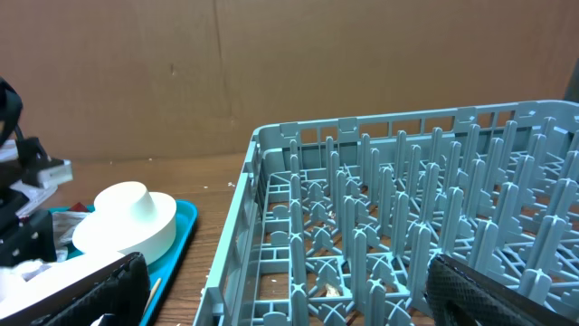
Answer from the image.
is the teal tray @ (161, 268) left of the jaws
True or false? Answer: True
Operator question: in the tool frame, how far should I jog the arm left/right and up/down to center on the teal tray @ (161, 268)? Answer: Left: 15.0 cm, down: 18.8 cm
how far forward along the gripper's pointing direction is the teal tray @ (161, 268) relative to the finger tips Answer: Roughly 19.0 cm
